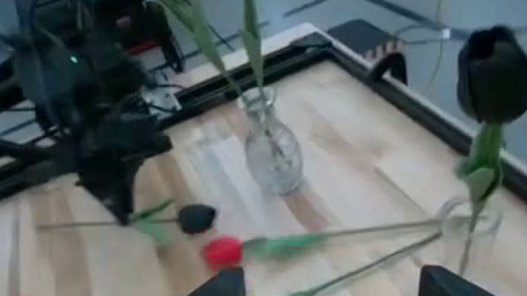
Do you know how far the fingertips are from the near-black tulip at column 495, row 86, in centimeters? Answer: Approximately 15.1cm
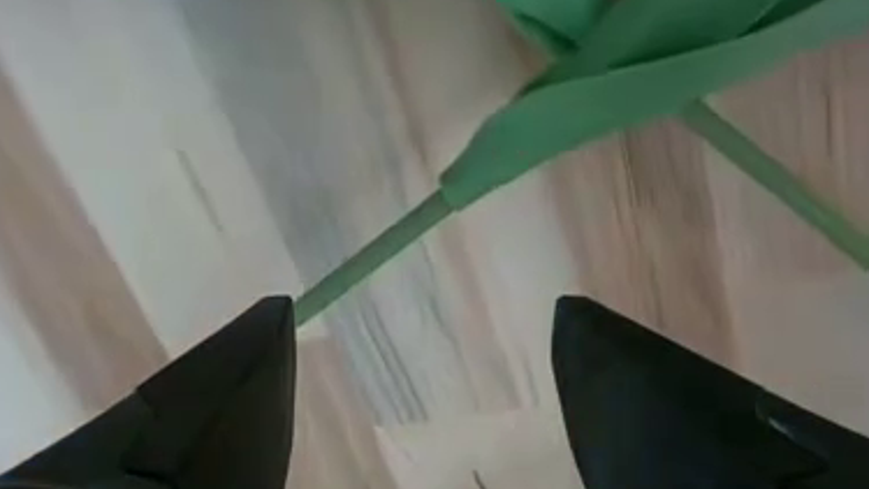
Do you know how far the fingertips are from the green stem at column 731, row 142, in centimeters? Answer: Approximately 7.3cm
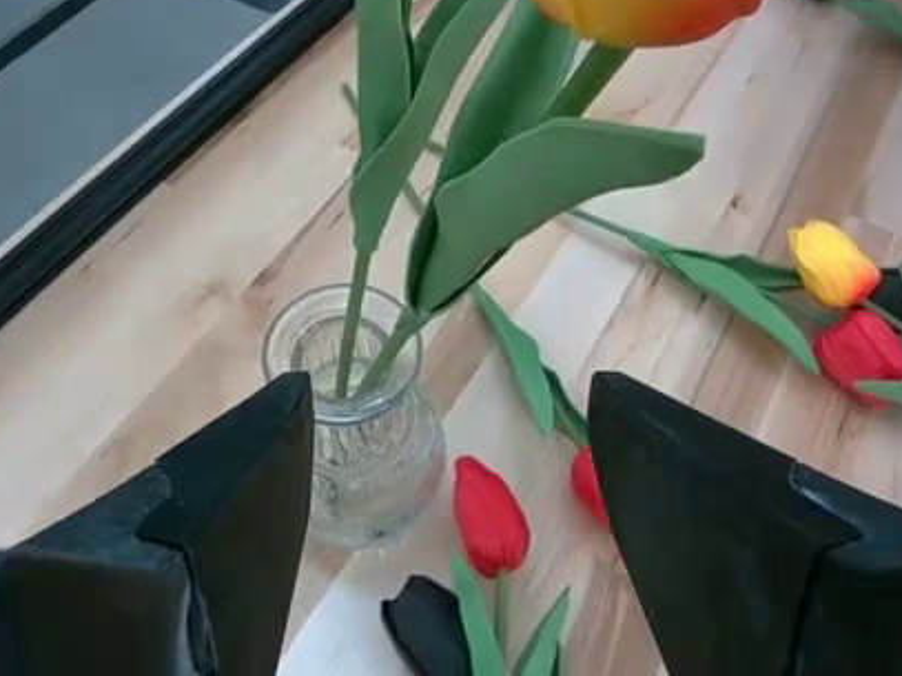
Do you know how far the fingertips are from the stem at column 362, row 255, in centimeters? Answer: Approximately 11.2cm
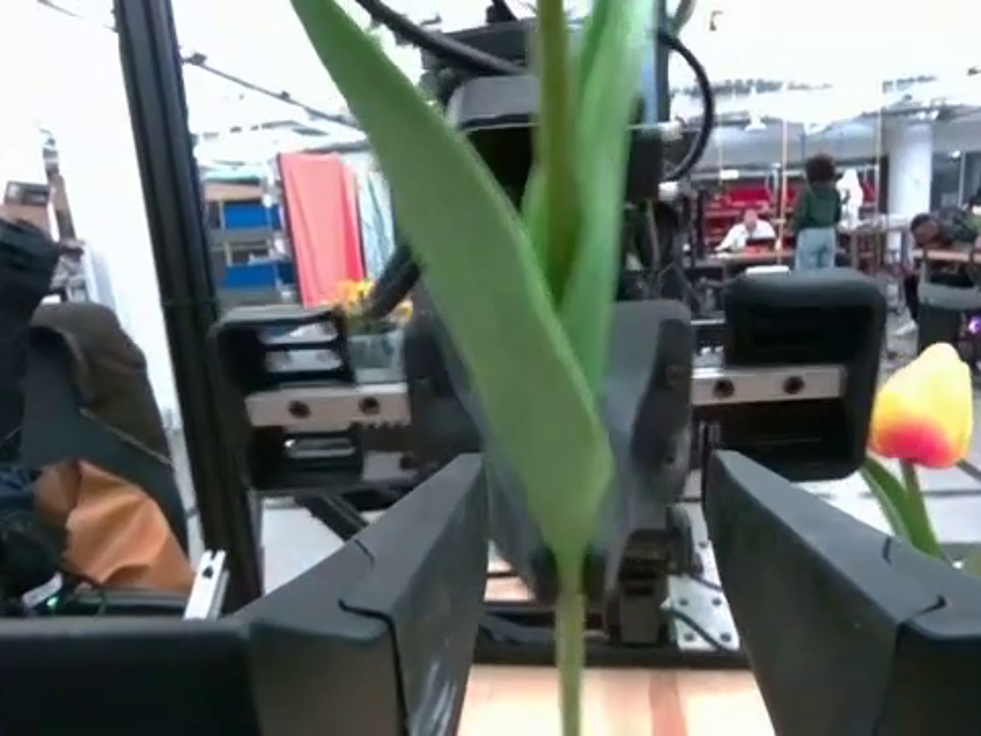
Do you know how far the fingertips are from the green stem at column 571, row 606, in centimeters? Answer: Approximately 2.7cm
